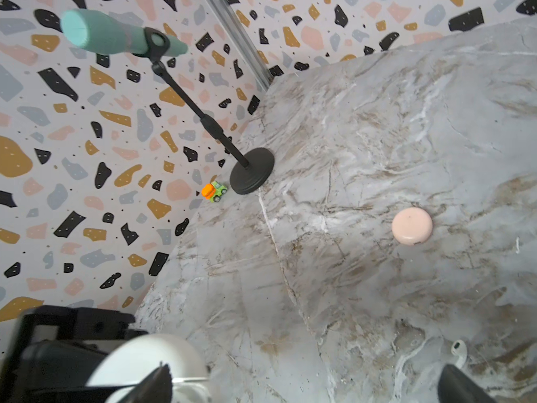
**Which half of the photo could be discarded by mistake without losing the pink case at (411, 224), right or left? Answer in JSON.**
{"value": "left"}

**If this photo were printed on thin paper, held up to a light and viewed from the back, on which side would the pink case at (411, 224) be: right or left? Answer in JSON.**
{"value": "left"}

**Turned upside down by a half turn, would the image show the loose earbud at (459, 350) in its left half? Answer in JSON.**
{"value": "yes"}

